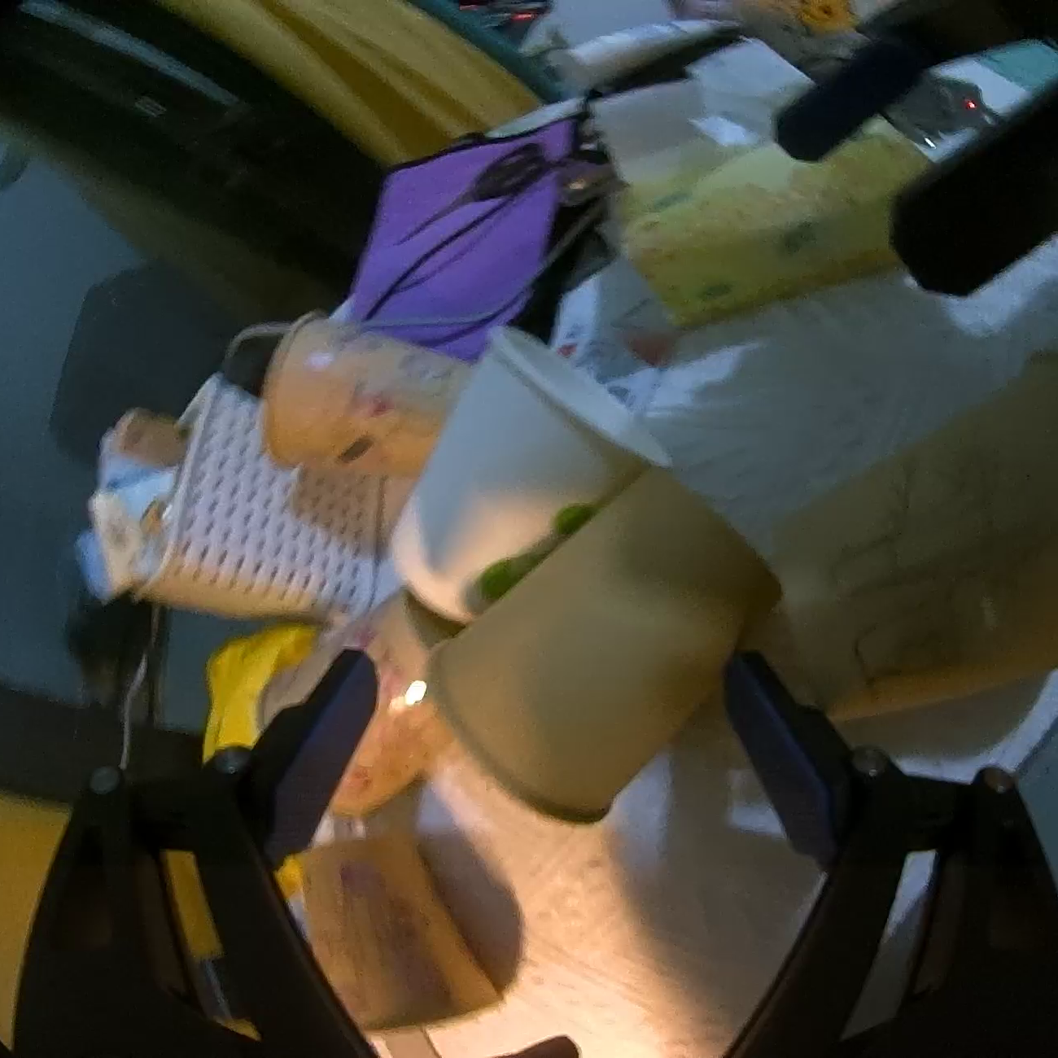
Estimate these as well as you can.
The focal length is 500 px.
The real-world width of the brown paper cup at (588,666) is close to 5.4 cm.
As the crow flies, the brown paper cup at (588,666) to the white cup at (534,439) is 6.4 cm.
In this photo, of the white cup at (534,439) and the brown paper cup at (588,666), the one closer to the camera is the brown paper cup.
